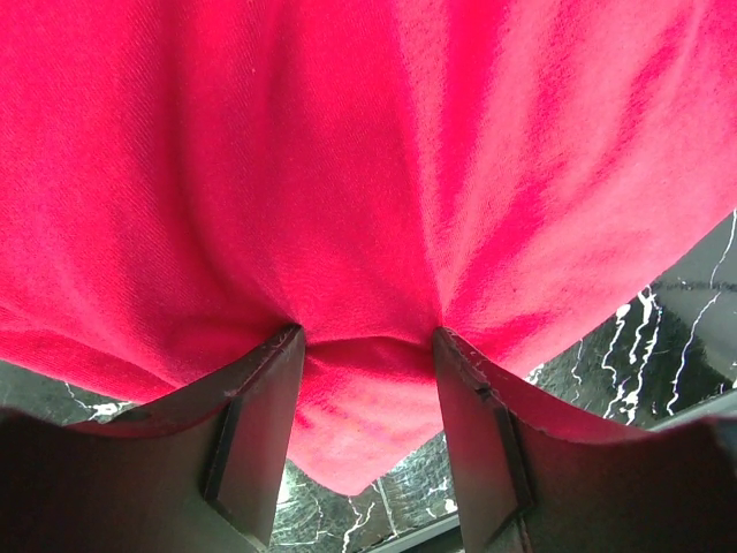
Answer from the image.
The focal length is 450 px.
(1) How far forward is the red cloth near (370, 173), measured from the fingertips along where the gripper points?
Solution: 19 millimetres
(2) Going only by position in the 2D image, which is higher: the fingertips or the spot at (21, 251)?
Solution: the spot at (21, 251)
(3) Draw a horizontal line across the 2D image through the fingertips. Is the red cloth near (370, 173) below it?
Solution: no
